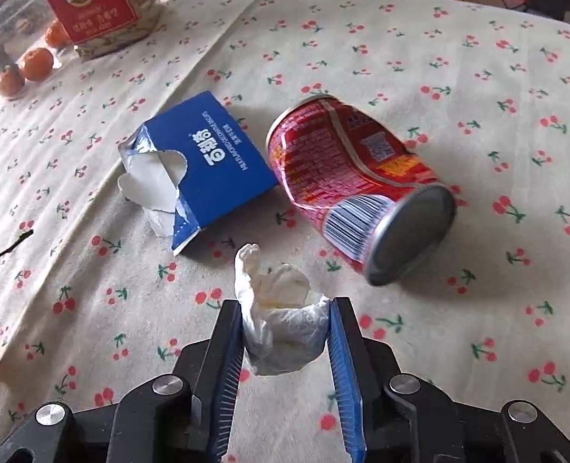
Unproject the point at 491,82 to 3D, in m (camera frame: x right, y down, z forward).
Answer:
(0.162, -0.113, 0.232)

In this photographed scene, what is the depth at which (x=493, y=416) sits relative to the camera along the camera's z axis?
0.064 metres

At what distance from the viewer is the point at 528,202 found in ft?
0.582

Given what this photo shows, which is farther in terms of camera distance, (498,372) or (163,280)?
(163,280)

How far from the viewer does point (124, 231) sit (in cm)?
22.0

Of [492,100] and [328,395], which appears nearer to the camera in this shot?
[328,395]

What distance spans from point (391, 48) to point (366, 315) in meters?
0.230

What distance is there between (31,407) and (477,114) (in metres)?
0.349

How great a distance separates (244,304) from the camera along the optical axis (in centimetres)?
11.1

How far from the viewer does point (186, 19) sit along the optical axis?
1.226ft

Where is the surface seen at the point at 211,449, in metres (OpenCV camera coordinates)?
(-0.015, 0.045, 0.064)

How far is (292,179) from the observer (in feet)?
0.583

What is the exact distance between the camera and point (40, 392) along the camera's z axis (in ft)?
0.546

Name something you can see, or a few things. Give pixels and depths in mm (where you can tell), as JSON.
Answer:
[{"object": "torn blue carton", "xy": [208, 165], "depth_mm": 211}, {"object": "dented red can", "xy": [354, 181]}, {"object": "crumpled white tissue", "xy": [280, 318], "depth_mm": 107}]

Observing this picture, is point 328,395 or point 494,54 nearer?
point 328,395

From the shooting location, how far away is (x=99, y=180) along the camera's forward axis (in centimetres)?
24.5

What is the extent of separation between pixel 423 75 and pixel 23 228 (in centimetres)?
34.2

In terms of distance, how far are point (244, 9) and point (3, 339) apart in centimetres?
40.0
